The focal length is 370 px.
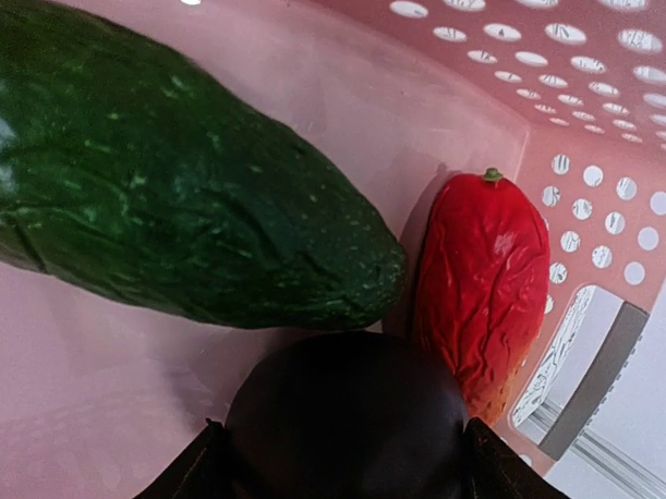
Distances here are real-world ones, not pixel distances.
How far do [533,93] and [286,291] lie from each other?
0.323ft

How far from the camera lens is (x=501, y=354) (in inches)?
4.46

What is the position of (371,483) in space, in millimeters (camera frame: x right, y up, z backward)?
(7, -47, -64)

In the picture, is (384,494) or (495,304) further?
(495,304)

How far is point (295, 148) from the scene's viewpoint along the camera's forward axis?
0.204 feet

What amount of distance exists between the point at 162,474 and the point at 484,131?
0.147 m

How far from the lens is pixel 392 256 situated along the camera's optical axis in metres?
0.084

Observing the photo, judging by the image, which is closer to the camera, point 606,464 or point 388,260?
point 388,260

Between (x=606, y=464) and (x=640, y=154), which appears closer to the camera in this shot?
(x=640, y=154)

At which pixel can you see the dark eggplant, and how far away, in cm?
(349, 389), 7.8 cm

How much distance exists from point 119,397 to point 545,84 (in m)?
0.153

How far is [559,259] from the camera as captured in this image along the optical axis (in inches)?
5.41

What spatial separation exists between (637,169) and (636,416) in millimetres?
436

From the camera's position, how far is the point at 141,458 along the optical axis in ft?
0.334

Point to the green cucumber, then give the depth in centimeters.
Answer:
(176, 187), 4.7 centimeters

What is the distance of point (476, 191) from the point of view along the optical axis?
0.360 feet

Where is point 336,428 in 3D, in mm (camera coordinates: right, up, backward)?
(1, -38, -72)

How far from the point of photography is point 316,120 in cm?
9.1

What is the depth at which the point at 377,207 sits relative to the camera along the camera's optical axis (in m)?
0.114
